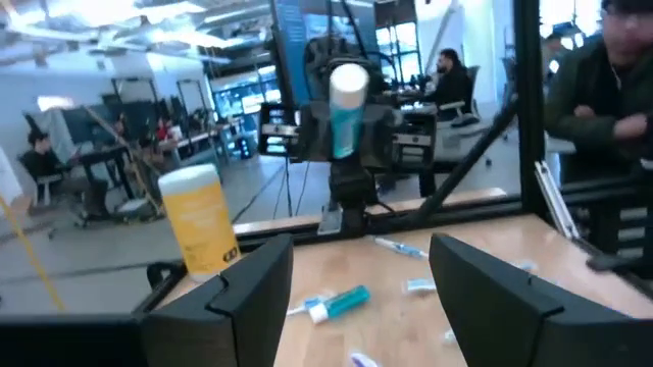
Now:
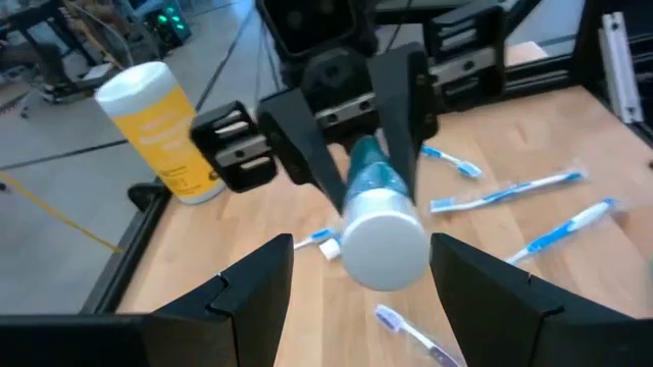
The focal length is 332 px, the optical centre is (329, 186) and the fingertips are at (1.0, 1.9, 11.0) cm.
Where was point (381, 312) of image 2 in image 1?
[356, 357]
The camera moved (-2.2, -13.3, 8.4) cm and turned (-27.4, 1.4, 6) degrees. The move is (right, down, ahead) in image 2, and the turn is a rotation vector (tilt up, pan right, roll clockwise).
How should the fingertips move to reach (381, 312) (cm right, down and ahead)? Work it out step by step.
Same point in image 1: (356, 357)
Lens distortion: small
Without the rotation = (356, 357) rotated by (27.4, -1.4, -6) degrees = (353, 182)
Shift in y = 182 − 312 = -130 px
Pixels from centre = 182 − 186 = -4 px
Depth = (focal length × move down − pixels from centre × move ahead) ÷ shift = (332 × (-13.3) − (-4) × 8.4) ÷ (-130) = (-4415.6 − (-33.6)) ÷ (-130) = -4382 ÷ (-130) = 33.7 cm
Right of the camera = (x − centre x) × depth ÷ focal length = (381 − 329) × 33.7 ÷ 332 = 5.3 cm
Down from the camera = (y − centre y) × depth ÷ focal length = (312 − 186) × 33.7 ÷ 332 = 12.8 cm
Offset = (right, down, depth) − fingertips = (5.3, 12.8, 33.7) − (1.0, 1.9, 11.0) = (4.3, 10.9, 22.7) cm
Between the fingers? no
